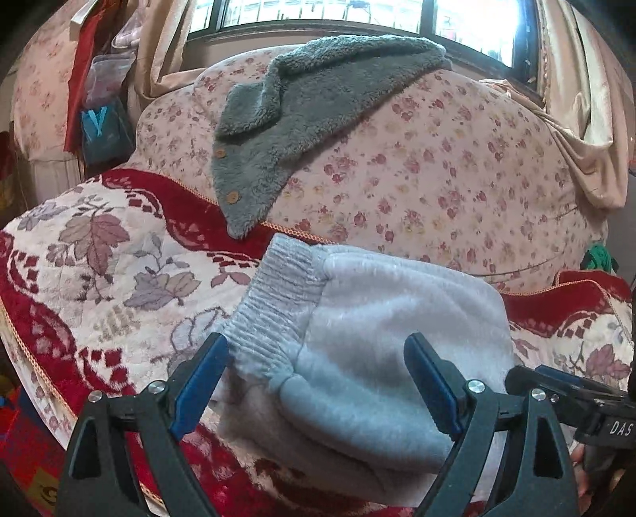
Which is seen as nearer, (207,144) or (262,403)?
(262,403)

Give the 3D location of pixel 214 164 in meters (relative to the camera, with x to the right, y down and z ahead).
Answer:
(-0.237, -0.238, 0.498)

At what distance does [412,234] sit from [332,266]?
1.175ft

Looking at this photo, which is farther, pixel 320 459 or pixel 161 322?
pixel 161 322

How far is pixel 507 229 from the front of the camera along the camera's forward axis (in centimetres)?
45.4

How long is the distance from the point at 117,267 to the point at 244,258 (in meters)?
0.25

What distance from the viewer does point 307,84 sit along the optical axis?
44.5 cm

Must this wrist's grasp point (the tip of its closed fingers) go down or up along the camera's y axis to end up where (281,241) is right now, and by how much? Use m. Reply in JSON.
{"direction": "up", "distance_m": 0.054}

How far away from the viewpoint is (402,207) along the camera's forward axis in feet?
1.56

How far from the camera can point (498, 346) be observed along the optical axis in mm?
176

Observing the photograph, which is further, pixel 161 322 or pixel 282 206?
pixel 282 206

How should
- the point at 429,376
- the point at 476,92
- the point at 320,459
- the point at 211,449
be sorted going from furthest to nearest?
the point at 476,92 > the point at 211,449 > the point at 320,459 > the point at 429,376

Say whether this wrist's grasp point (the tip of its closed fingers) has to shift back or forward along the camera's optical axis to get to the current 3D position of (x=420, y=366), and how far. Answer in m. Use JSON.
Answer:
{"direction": "back", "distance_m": 0.039}

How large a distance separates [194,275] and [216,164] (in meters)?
0.28

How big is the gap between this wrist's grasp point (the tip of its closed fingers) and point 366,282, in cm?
5.9

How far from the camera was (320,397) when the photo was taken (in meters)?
0.12

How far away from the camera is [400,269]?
0.18 m

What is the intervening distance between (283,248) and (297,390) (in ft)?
0.33

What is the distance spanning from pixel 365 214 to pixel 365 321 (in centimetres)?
36.3

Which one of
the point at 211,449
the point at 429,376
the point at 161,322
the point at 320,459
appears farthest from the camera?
the point at 161,322

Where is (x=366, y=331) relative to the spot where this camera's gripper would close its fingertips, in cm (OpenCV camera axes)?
(3.2, 0.7, 2.2)

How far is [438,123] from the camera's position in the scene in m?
0.44

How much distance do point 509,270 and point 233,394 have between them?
0.61 metres

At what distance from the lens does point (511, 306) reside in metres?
0.43

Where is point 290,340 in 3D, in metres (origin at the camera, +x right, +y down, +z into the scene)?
(-0.016, 0.046, 0.150)

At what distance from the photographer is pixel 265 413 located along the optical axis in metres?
0.13

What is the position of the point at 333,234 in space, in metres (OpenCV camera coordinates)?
(0.035, -0.065, 0.492)
